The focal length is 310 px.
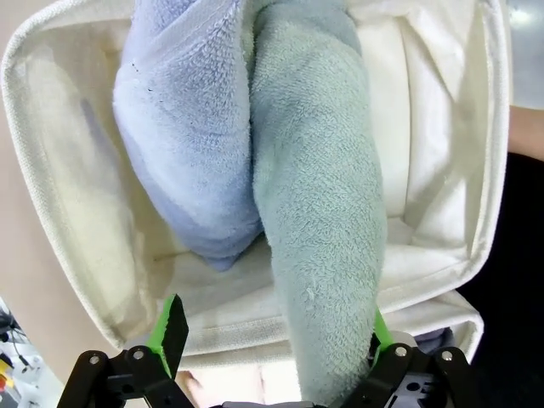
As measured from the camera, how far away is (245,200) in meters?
0.190

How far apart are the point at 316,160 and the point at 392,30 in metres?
0.181

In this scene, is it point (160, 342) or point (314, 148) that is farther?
point (314, 148)

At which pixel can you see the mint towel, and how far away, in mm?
(320, 212), 120 mm

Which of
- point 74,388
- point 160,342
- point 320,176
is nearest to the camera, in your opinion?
point 74,388

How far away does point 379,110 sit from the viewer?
0.824 ft

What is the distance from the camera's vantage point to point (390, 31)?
0.718ft

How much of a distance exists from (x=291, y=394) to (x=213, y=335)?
15.7cm

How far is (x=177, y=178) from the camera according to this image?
0.167m

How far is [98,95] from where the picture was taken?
7.44 inches

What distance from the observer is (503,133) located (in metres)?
0.154

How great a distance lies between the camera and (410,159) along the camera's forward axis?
268mm

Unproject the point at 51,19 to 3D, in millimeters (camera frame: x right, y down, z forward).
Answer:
(-104, -90, 99)

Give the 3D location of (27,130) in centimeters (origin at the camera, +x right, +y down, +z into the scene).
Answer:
(-12.6, -4.1, 12.0)

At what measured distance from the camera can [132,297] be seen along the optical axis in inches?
7.68

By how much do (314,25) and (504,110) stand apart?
0.129 m

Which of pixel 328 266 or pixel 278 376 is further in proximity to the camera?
pixel 278 376
